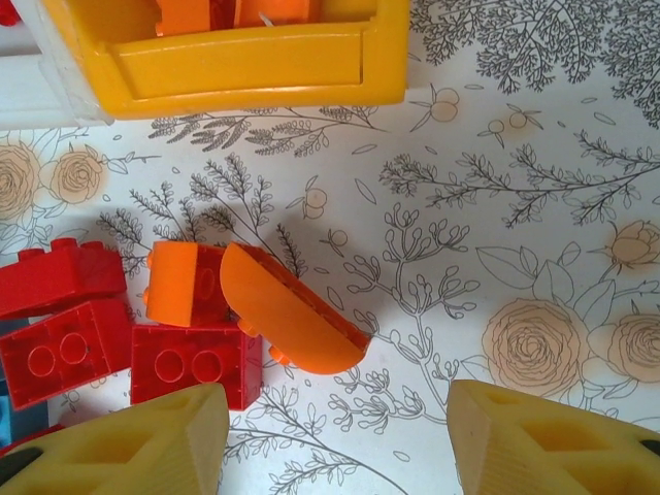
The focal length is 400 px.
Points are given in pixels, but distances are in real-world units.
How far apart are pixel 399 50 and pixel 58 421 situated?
21.9 cm

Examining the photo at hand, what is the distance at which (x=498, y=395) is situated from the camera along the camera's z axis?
0.081 meters

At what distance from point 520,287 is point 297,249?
9.3 centimetres

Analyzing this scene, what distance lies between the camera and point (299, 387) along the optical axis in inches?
6.76

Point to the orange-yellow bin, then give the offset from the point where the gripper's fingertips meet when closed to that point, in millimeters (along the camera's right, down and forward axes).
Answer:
(237,67), offset (-36, -101, 52)

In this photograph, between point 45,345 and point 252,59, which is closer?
point 252,59

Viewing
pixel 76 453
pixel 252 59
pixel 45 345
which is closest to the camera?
pixel 76 453

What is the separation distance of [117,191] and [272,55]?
0.344 ft

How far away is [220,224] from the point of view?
0.183m

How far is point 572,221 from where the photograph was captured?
0.525 ft

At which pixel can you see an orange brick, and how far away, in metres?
[180,284], 0.151 metres

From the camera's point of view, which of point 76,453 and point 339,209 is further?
point 339,209

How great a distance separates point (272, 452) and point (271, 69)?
15.4 cm

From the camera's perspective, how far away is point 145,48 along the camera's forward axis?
0.144 metres

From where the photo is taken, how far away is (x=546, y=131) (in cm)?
16.4

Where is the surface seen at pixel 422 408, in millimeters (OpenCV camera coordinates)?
(36, 66, 163)

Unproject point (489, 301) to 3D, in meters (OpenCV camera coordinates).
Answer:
(0.063, 0.022, 0.163)

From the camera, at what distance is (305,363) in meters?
0.141

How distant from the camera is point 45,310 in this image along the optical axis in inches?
6.97
